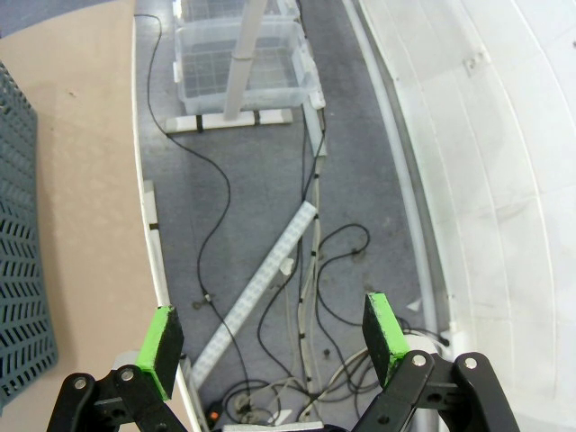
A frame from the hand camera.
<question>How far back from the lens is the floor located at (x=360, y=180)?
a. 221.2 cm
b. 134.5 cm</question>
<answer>b</answer>
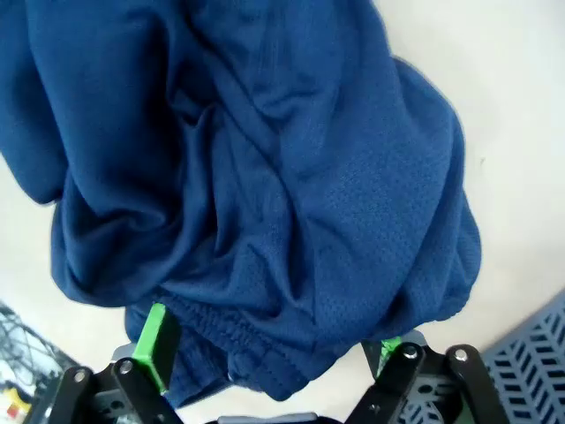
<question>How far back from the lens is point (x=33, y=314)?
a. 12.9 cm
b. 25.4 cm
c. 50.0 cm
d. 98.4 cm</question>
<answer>b</answer>
